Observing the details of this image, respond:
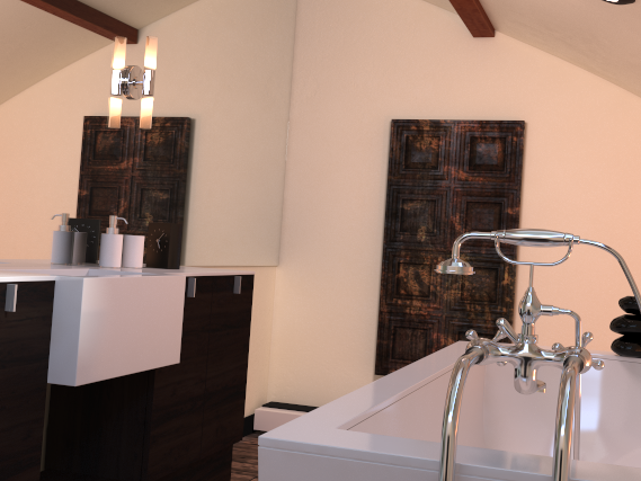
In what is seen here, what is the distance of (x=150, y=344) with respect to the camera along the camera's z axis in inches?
111

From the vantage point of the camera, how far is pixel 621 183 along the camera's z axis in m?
4.78

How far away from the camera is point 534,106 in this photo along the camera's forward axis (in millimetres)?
4907

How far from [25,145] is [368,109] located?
253cm

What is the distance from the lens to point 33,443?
94.9 inches

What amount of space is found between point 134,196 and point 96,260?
34cm

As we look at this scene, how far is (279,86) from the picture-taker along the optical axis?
5080 mm

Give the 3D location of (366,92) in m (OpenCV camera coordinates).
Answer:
(0.24, -0.76, 5.14)

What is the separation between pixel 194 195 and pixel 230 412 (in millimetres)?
949

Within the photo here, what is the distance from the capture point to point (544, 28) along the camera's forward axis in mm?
4336

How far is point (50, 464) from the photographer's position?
315cm

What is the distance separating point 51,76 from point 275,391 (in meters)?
2.64

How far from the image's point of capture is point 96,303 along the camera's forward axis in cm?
249

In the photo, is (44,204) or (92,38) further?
(92,38)

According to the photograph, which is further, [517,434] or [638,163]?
[638,163]

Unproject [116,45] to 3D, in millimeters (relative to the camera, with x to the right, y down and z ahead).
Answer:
(-707, -677, 3407)

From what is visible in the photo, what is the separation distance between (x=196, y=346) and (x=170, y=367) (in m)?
0.20

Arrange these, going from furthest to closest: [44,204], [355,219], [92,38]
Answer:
[355,219]
[92,38]
[44,204]

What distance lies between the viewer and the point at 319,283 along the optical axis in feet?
17.0

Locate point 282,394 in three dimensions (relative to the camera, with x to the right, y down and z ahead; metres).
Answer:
(-0.20, 0.80, 5.23)

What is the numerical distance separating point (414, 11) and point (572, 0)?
1.63 metres

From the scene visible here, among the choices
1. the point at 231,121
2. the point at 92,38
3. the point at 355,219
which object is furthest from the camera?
the point at 355,219

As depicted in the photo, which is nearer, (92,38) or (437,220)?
(92,38)
